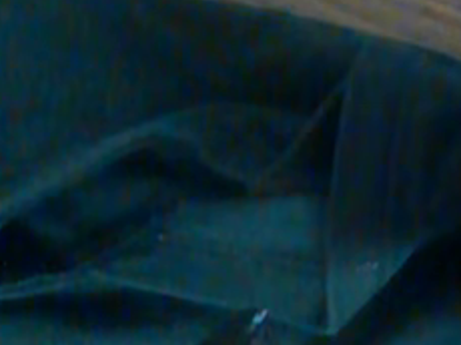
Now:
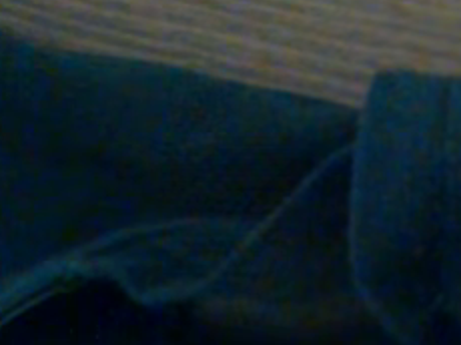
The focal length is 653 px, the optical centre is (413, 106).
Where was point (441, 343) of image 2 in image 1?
on the gripper
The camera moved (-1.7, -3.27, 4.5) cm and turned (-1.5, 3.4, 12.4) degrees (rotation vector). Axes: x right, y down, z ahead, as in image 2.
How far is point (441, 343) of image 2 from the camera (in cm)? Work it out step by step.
Same point in image 1: it moves with the camera, so can't triangulate
Estimated depth: about 7.9 cm
